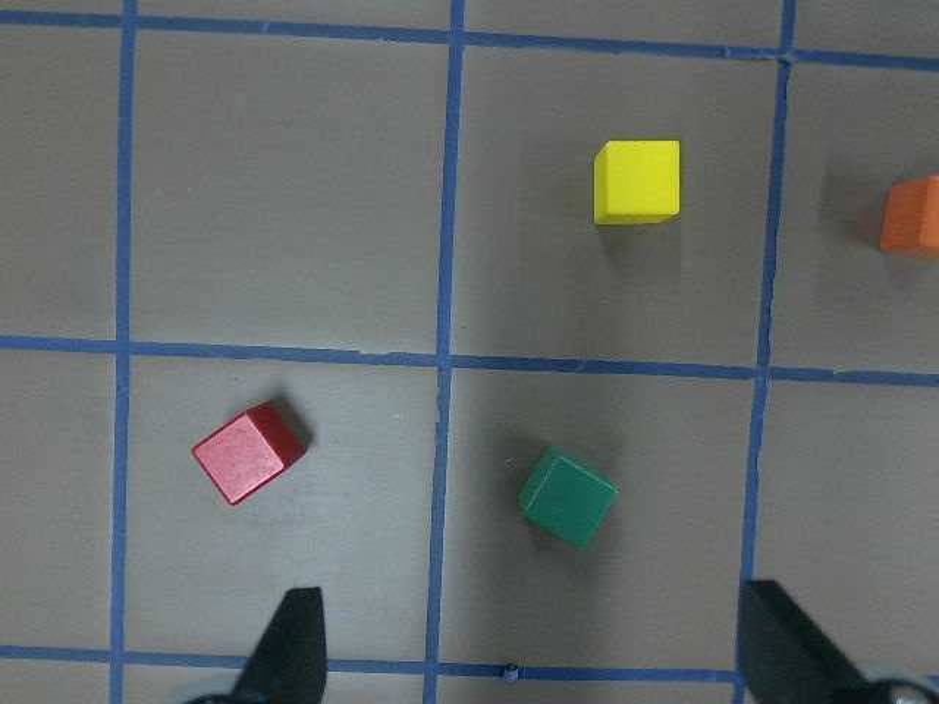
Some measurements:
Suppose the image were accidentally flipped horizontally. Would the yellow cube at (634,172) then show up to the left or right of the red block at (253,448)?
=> left
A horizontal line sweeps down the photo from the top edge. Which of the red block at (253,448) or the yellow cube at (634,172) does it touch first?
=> the yellow cube
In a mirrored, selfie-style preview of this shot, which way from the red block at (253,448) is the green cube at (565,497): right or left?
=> left
